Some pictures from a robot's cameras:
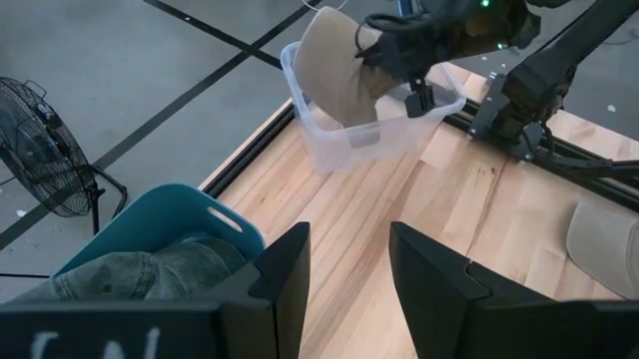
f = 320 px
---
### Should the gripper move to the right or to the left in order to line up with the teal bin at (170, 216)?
left

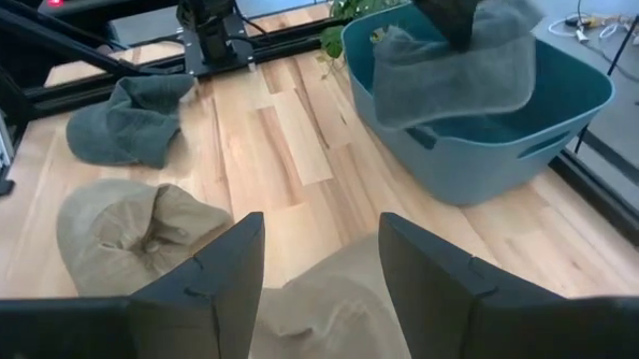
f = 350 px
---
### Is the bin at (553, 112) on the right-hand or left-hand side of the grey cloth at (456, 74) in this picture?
right

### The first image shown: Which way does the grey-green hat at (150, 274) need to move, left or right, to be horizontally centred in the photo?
right

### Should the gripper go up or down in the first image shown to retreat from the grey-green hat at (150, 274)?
up

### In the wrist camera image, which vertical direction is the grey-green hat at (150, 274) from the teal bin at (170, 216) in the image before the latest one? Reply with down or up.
down

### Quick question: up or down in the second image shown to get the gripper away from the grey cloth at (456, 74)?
down

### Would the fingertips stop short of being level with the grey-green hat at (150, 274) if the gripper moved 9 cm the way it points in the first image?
Yes.

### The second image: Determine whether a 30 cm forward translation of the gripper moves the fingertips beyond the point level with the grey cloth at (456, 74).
Yes.

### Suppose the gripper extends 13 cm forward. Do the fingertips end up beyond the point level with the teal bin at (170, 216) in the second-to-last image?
No.

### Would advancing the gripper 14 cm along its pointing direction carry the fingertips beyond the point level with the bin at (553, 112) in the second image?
No.

